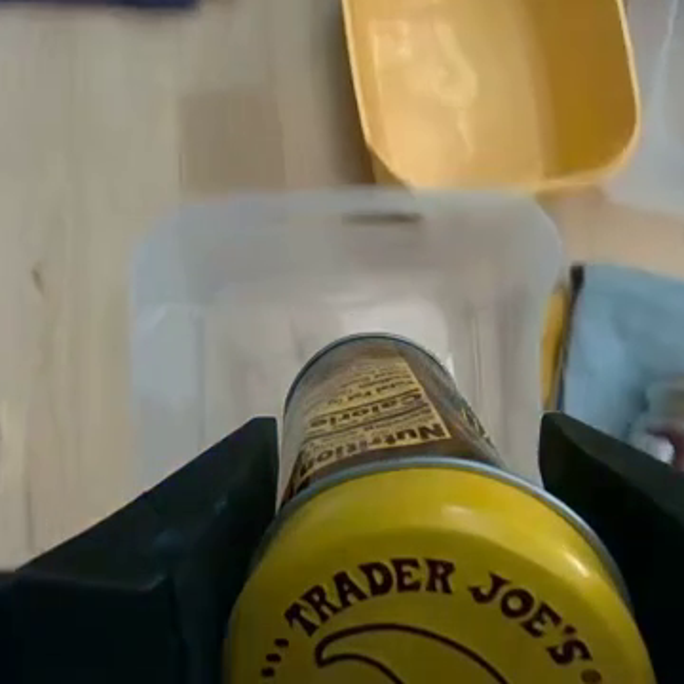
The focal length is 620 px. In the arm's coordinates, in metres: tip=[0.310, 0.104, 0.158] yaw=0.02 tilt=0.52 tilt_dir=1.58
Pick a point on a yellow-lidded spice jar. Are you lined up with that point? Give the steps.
Yellow-lidded spice jar: at (398, 498)
Spot straight below the gripper: (408, 446)
Error right in the picture: about -0.006 m
Error up in the picture: about -0.005 m
Picture right, in the arm's axes = (cos(yaw), sin(yaw)) = (cos(0.02), sin(0.02)) = (1.000, 0.020)
Picture up, in the arm's axes = (-sin(yaw), cos(yaw)) = (-0.020, 1.000)
Move = error right * picture right + error up * picture up = -0.006 * (1.000, 0.020) + (-0.005) * (-0.020, 1.000) = (-0.006, -0.005) m
Goal = tip + move = (0.310, 0.104) + (-0.006, -0.005) = (0.304, 0.099) m
Distance to move = sqrt((-0.006)^2 + (-0.005)^2) = 0.008 m
Lined up (within 0.02 m)? 0.008 < 0.02, so yes
